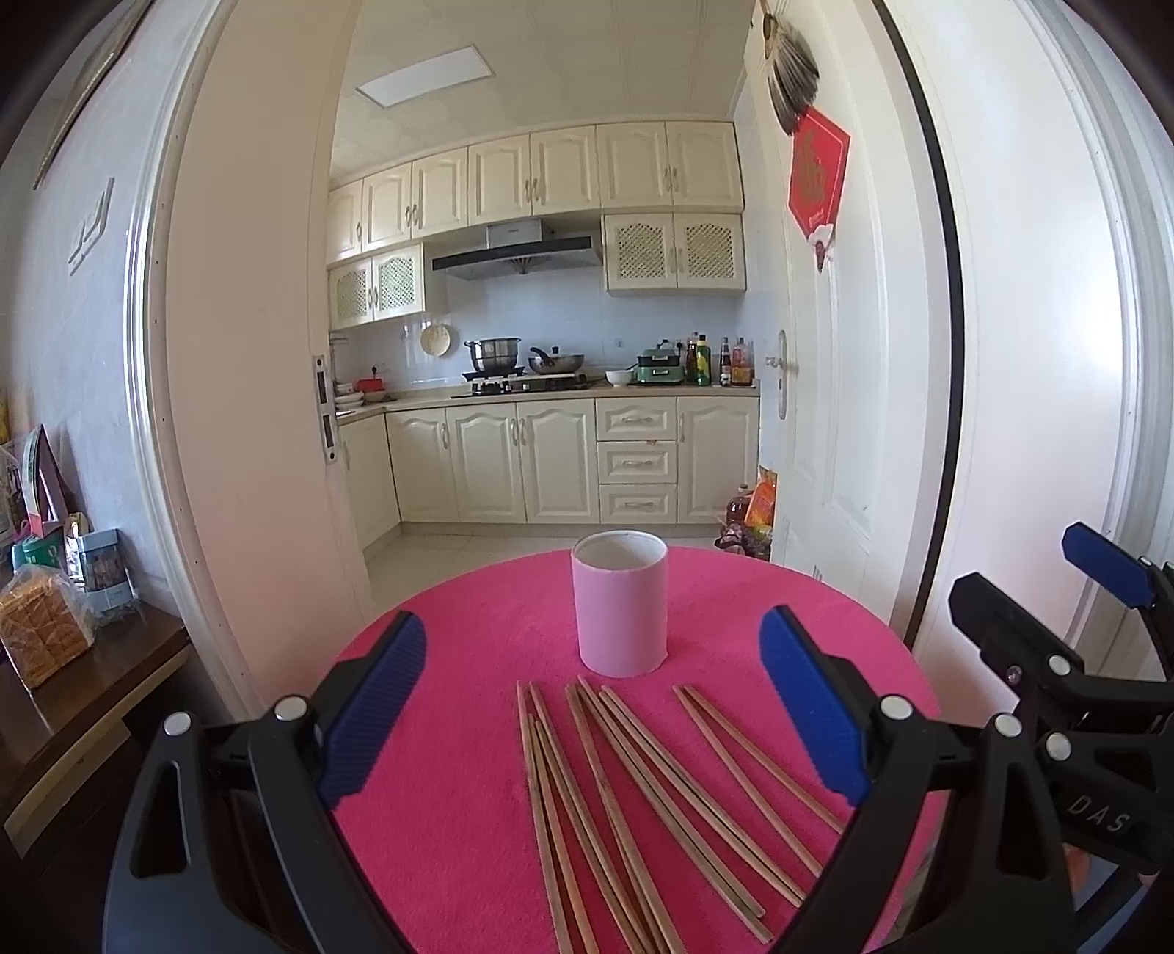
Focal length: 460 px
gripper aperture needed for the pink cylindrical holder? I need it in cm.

7.5

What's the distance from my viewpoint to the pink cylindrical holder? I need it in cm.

34.2

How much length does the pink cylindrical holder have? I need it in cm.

12.6

